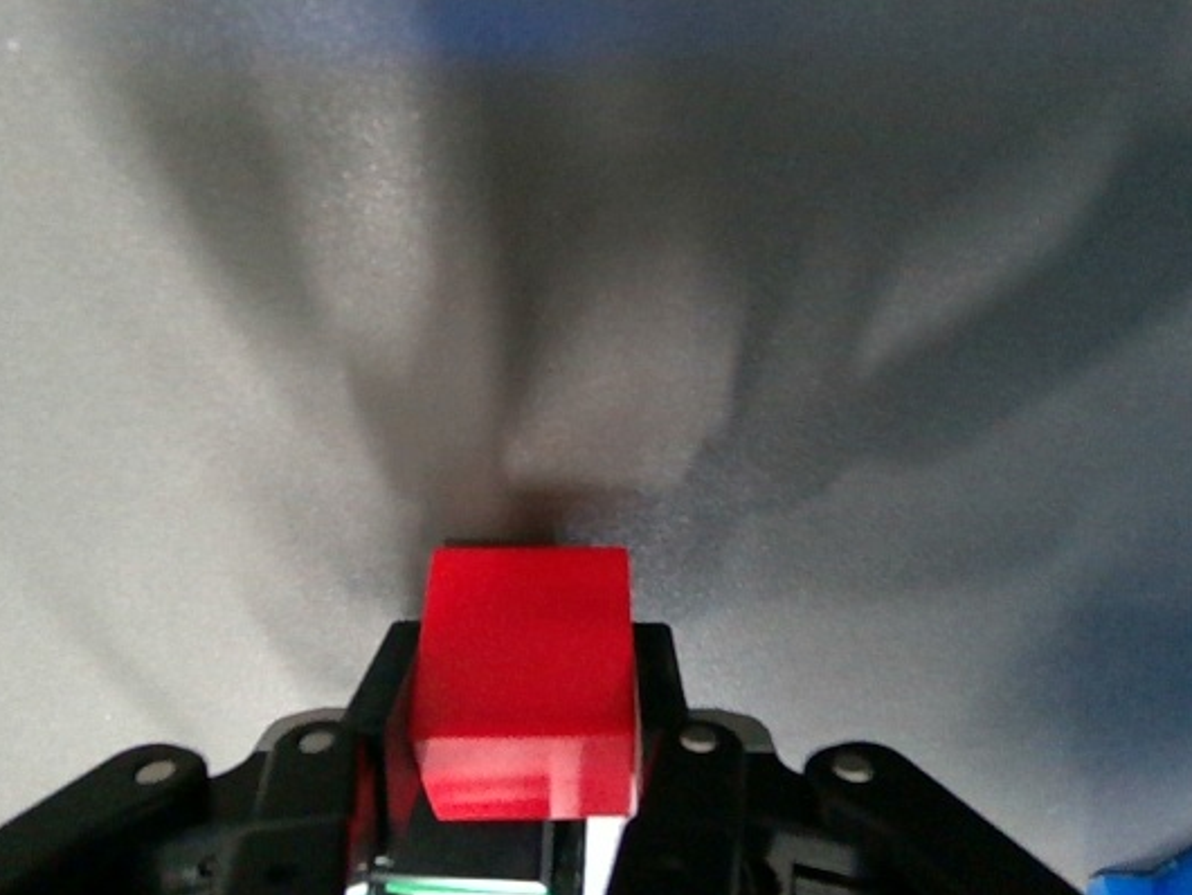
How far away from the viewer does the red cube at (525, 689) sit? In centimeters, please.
13 centimeters
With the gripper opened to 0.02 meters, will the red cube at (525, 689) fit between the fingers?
no
